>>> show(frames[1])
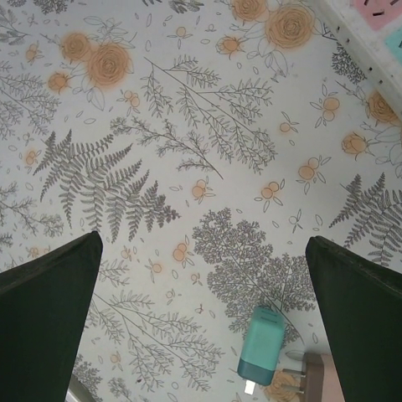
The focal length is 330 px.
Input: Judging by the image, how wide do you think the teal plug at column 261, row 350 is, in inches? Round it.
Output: 1 in
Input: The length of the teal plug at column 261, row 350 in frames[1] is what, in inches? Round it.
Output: 2 in
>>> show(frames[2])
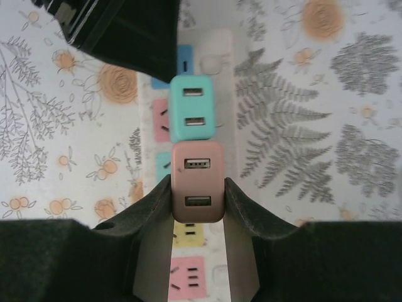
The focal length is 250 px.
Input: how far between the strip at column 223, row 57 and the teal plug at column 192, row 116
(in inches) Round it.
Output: 3 in
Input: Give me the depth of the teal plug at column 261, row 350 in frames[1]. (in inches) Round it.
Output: 10 in
